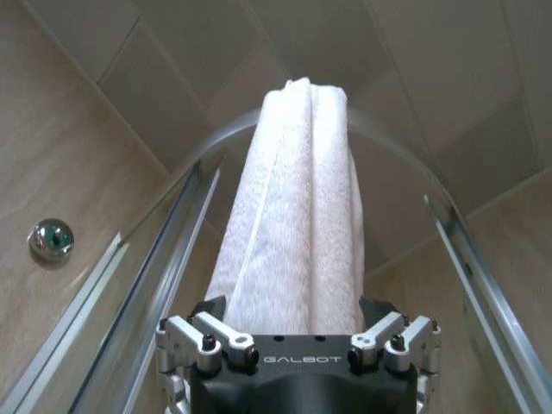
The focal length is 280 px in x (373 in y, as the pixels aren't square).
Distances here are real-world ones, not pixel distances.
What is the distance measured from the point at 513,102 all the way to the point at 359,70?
520 mm

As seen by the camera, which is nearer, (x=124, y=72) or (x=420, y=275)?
(x=124, y=72)

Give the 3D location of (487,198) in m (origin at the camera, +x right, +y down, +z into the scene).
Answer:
(0.813, -0.039, 1.091)

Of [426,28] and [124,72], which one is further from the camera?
[124,72]

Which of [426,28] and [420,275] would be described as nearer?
[426,28]

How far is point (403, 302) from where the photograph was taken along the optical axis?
113.8cm

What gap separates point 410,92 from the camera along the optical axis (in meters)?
0.947

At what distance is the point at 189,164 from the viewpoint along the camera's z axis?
729 millimetres

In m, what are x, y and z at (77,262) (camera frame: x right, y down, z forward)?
(-0.557, 0.105, 0.775)

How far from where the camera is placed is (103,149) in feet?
3.194

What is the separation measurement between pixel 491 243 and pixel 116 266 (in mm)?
1272

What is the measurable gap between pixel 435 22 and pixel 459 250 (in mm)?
544

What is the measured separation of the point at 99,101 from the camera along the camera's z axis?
1029mm

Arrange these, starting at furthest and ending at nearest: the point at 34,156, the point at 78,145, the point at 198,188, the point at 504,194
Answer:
the point at 504,194, the point at 78,145, the point at 34,156, the point at 198,188

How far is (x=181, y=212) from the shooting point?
22.84 inches

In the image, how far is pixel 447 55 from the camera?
888mm

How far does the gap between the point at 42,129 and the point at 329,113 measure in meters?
0.862

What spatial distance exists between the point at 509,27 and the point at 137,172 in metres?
1.274

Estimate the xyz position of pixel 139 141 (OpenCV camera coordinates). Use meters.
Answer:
(-0.549, -0.208, 1.105)

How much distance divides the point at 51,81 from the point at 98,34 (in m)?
0.190

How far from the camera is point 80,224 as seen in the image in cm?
82.1

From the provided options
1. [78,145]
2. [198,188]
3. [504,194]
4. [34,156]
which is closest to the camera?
[198,188]

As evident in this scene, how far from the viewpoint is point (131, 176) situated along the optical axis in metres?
1.026
